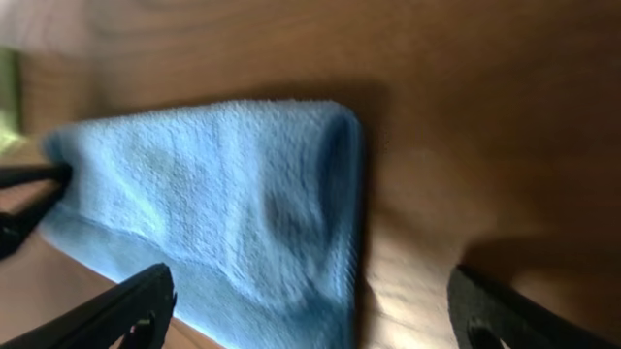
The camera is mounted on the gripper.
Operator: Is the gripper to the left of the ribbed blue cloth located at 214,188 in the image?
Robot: No
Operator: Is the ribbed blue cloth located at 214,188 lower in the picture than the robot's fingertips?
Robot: No
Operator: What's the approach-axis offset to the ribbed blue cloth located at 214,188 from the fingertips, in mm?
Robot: 60
